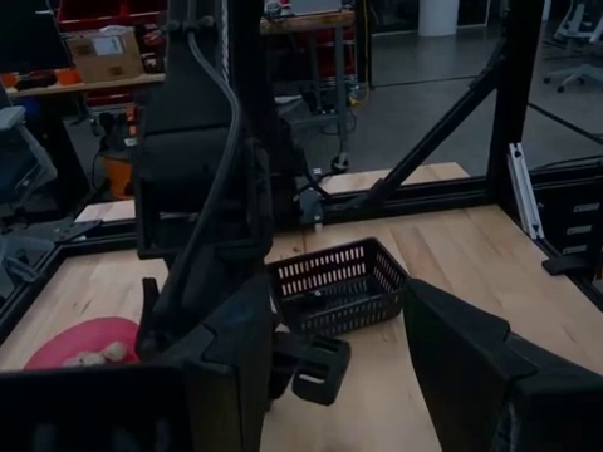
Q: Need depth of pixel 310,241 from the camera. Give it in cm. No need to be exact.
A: 64 cm.
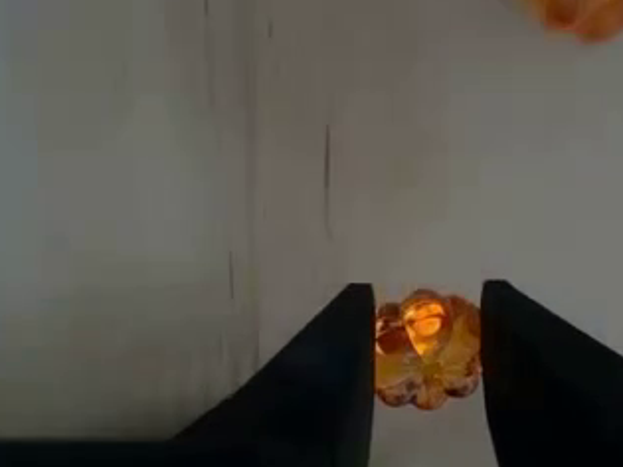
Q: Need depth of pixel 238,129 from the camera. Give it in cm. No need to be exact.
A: 12 cm.
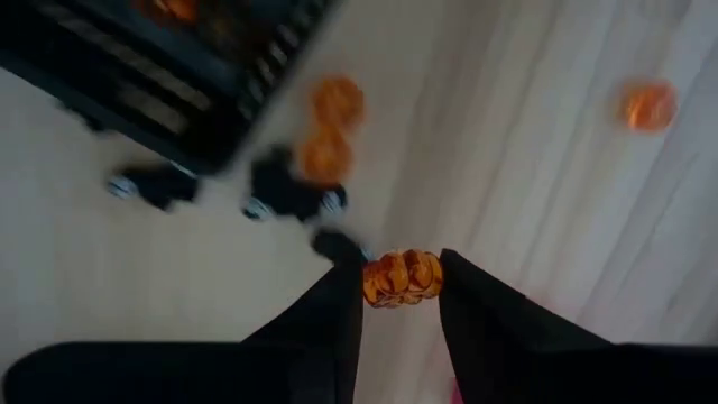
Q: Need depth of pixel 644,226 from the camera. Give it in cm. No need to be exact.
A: 21 cm.
